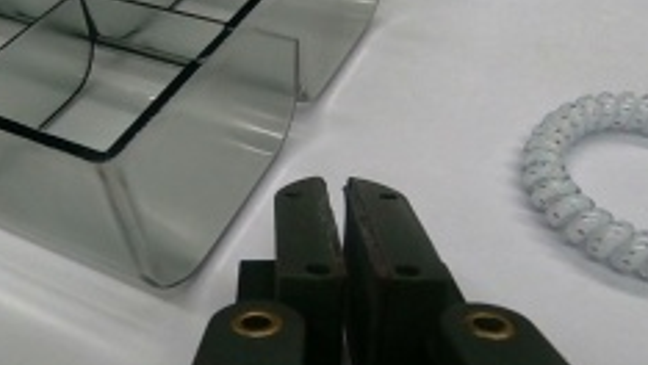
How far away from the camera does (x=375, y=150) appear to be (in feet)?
0.48

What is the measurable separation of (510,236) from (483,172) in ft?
0.06

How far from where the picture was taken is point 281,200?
9.3cm

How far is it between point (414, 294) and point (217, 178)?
0.181 ft

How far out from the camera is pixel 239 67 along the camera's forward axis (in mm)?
109

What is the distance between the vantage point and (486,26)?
18.2 centimetres

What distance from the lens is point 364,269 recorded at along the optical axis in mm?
80

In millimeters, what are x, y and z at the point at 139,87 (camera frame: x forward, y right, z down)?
(162, -50, -26)

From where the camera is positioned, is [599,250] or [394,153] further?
[394,153]

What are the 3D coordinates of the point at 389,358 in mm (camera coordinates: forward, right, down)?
(75, 8, 22)

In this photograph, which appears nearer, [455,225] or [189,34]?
[455,225]

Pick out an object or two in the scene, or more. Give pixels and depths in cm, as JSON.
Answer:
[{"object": "compartment box", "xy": [42, 84], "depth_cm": 14.9}]

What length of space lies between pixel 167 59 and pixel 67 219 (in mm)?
79

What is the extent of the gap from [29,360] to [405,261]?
0.08 meters

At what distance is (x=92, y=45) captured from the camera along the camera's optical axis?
160mm

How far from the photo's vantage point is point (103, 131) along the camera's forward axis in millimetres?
151

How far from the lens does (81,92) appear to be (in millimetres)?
161

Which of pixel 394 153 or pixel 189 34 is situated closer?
pixel 394 153
